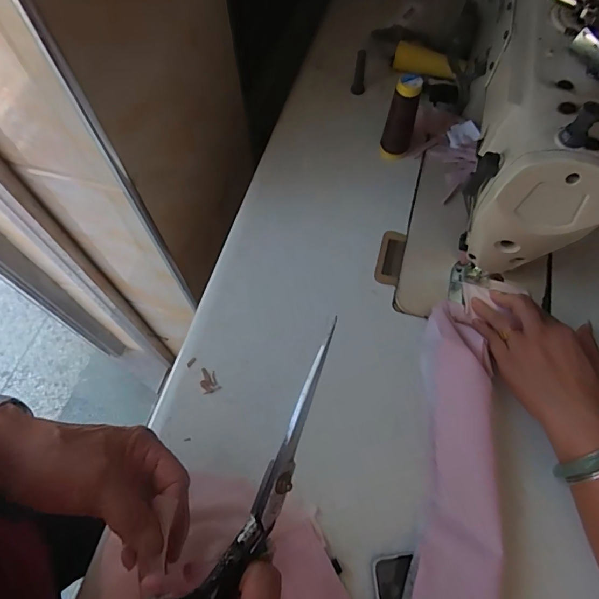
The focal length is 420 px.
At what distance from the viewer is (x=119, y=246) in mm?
658

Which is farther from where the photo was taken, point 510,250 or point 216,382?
point 216,382

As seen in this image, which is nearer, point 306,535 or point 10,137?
point 306,535

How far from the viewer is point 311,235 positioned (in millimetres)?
556

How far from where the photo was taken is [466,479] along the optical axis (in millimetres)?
401

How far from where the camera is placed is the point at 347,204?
576mm

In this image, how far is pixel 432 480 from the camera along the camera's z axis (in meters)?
0.415

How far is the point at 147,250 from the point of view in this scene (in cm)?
65.1

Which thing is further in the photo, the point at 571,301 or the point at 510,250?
the point at 571,301

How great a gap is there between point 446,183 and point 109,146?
16.38 inches

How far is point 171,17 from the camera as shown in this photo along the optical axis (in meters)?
0.508

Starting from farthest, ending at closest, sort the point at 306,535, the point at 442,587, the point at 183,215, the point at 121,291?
the point at 121,291, the point at 183,215, the point at 306,535, the point at 442,587

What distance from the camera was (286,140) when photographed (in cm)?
63.0

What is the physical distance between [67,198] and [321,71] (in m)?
0.426

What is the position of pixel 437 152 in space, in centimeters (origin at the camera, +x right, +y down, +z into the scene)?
(19.5, -20.7, 59.8)

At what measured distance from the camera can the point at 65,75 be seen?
386 mm

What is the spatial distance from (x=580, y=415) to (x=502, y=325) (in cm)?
10.8

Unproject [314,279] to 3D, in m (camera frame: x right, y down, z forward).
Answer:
(0.018, -0.025, 0.530)

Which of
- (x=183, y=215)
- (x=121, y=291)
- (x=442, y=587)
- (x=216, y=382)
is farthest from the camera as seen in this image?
(x=121, y=291)

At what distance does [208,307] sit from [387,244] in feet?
0.778

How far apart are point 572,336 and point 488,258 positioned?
0.363 feet

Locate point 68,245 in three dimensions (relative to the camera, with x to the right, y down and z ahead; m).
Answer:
(-0.372, -0.087, 0.684)

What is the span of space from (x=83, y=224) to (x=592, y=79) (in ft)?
2.055
